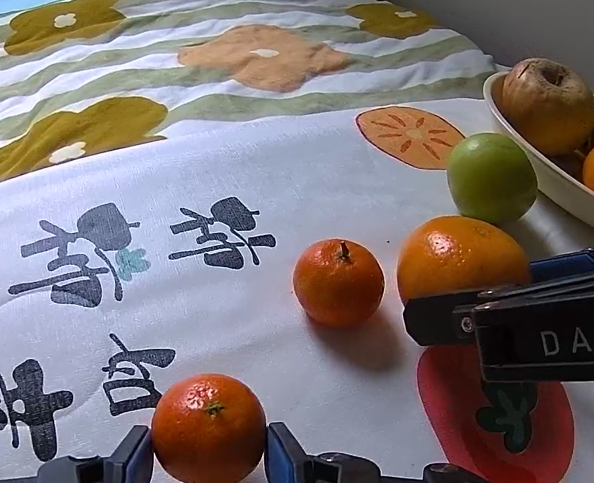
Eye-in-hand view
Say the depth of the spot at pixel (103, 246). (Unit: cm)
Around 24.0 cm.

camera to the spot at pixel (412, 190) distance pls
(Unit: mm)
The spot at pixel (412, 190) sits about 300 mm away.

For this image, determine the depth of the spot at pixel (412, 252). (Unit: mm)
Roughly 206 mm from the viewpoint.

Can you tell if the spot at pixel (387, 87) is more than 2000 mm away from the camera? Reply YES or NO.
NO

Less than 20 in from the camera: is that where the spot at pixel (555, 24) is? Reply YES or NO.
NO

